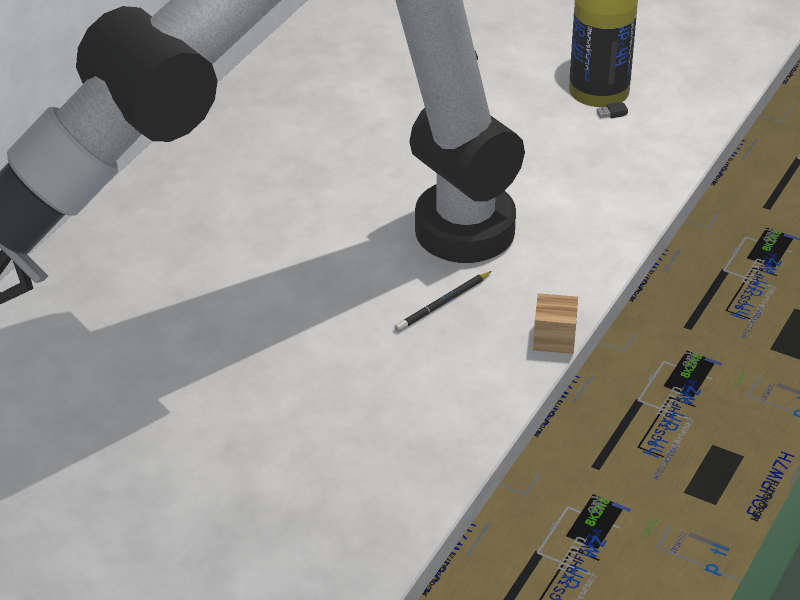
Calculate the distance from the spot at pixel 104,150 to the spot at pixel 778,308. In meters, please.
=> Roughly 1.83 m
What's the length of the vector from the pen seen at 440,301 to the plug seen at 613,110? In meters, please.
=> Roughly 0.37 m
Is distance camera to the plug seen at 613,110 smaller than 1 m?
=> No
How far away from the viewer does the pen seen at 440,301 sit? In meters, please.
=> Roughly 1.81 m
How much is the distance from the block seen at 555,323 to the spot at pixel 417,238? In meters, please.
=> Roughly 0.21 m
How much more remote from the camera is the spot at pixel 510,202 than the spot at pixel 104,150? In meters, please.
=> Roughly 0.43 m
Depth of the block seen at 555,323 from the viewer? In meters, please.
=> Roughly 1.74 m
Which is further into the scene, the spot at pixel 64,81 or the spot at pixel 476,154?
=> The spot at pixel 64,81
